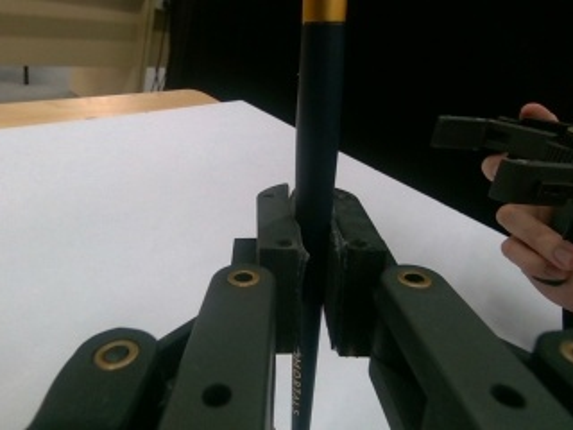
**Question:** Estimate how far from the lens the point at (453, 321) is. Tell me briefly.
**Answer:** The point at (453, 321) appears at a camera distance of 64 millimetres.

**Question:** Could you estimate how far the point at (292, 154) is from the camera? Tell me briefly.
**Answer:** Relative to the camera, the point at (292, 154) sits at a depth of 511 millimetres.

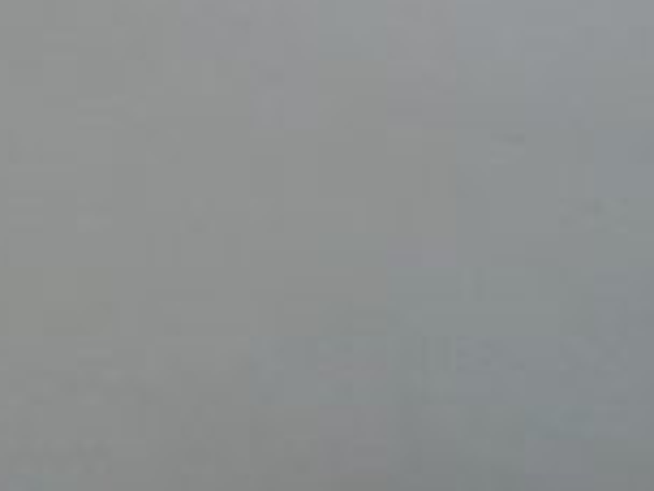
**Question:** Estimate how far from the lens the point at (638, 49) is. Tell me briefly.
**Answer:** The point at (638, 49) appears at a camera distance of 321 millimetres.

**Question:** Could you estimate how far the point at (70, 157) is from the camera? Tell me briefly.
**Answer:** Relative to the camera, the point at (70, 157) sits at a depth of 275 millimetres.

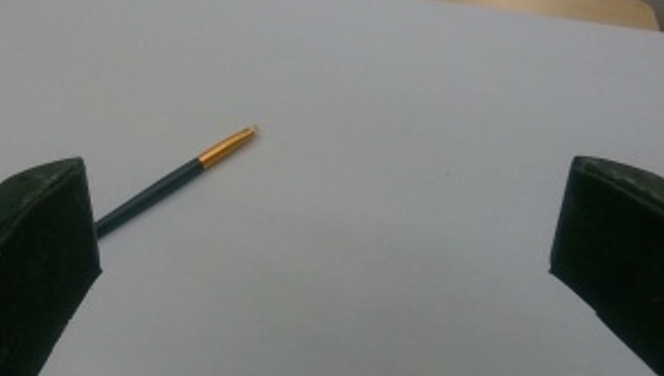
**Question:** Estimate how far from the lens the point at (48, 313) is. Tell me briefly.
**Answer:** The point at (48, 313) appears at a camera distance of 71 millimetres.

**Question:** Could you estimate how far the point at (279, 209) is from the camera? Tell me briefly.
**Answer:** Relative to the camera, the point at (279, 209) sits at a depth of 235 millimetres.

